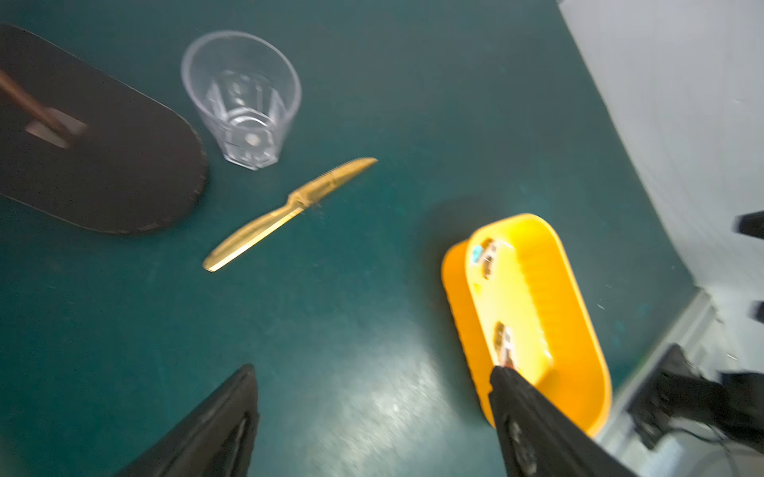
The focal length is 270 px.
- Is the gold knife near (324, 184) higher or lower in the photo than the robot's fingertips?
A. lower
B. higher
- B
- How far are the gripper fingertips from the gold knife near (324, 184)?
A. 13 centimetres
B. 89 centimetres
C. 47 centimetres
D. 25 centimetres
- D
